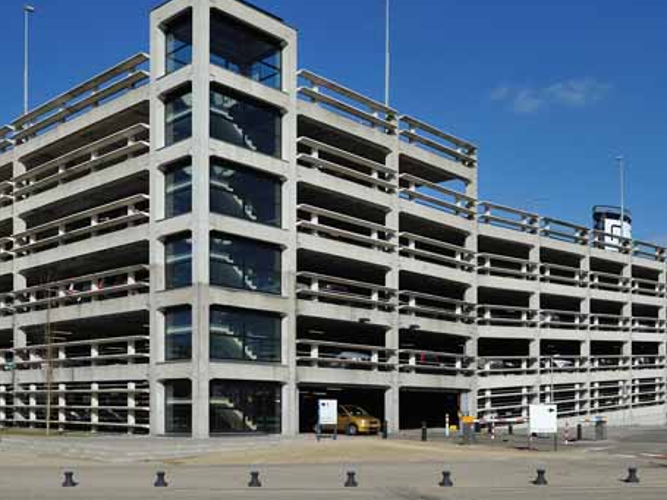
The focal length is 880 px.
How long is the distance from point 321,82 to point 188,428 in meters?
22.0

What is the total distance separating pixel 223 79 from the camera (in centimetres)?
4632

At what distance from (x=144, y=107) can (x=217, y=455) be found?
22713 millimetres

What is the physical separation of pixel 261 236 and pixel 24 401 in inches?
907

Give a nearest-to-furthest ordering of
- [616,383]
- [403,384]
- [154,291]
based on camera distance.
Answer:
1. [154,291]
2. [403,384]
3. [616,383]

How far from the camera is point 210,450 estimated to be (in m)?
37.9

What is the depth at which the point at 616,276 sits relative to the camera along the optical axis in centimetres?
7951

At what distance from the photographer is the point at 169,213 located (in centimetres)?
4691

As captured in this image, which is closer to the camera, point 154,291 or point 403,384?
point 154,291

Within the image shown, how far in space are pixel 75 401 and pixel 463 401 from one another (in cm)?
2728

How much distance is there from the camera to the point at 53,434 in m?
49.3

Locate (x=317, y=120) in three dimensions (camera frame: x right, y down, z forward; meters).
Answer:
(-0.96, -7.62, 52.55)

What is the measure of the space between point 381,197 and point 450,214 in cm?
925

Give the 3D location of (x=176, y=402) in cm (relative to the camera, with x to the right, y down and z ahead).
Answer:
(-811, 788, 4526)

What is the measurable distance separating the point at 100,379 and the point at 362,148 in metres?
22.4

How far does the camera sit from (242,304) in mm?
45924

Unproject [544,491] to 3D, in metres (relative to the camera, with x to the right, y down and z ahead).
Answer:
(4.90, 5.62, 20.45)

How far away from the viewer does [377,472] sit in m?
27.0

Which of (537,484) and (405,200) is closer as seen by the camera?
(537,484)

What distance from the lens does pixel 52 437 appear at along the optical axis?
43.8 m

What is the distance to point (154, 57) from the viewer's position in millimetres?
48284

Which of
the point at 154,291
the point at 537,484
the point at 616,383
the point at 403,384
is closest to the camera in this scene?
the point at 537,484
